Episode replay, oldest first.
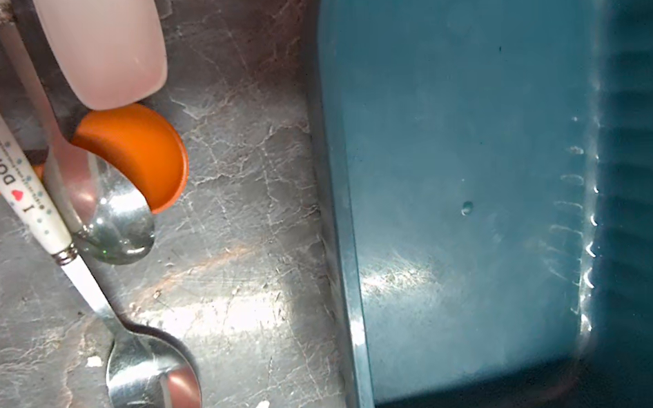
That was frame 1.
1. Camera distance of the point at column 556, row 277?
24.7cm.
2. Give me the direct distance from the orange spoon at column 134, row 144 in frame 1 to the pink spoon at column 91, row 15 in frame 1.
4.2cm.
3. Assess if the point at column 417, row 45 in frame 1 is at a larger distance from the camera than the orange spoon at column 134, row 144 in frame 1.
Yes.
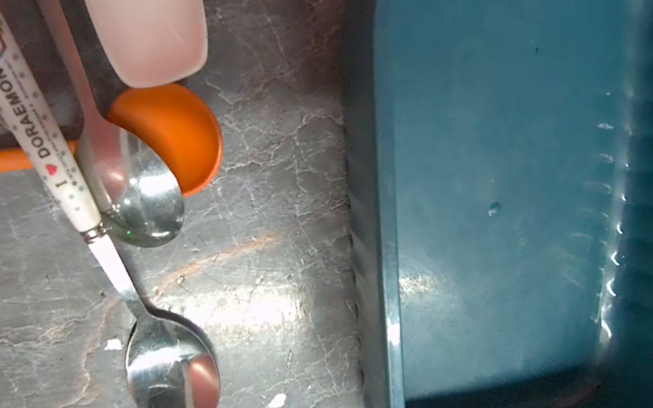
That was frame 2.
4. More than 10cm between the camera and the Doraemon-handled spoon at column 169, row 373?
Yes.
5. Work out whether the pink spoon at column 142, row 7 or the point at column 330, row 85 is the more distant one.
The point at column 330, row 85.
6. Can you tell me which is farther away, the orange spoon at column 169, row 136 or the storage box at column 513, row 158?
The storage box.
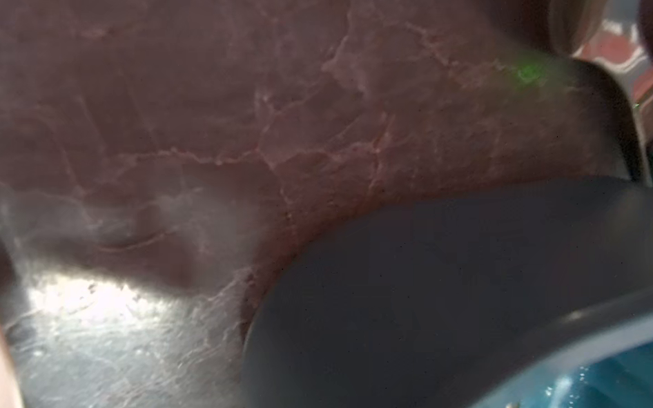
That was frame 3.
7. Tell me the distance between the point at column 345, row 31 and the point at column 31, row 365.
10.3cm.
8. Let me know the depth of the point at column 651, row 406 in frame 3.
18.1cm.
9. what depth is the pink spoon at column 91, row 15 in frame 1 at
14.9cm.
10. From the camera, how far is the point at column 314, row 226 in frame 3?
12.2cm.
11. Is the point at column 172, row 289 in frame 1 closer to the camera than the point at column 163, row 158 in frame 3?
No.
